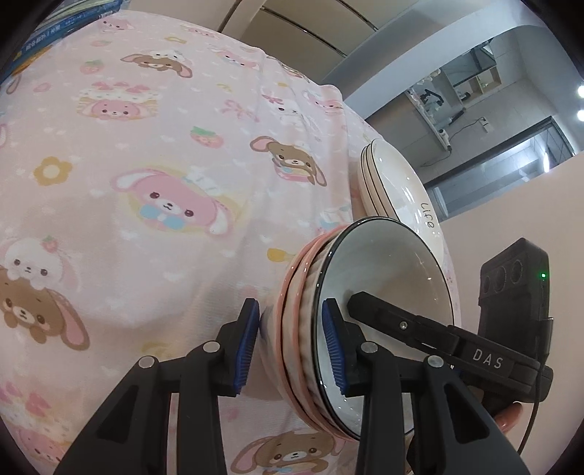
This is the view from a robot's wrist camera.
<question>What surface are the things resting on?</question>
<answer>A pale pink cloth with cartoon prints</answer>
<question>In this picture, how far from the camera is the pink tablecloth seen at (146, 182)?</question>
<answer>0.123 m.</answer>
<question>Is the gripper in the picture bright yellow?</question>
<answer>No, the gripper is black.</answer>
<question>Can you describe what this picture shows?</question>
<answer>A black gripper is at a stack of round, pale dishes with dark and pink rims on a cloth with cartoon animals, with another white round item behind.</answer>
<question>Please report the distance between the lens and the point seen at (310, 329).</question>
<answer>0.075 m.</answer>
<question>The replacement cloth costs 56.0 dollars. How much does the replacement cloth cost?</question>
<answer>56.0 dollars</answer>
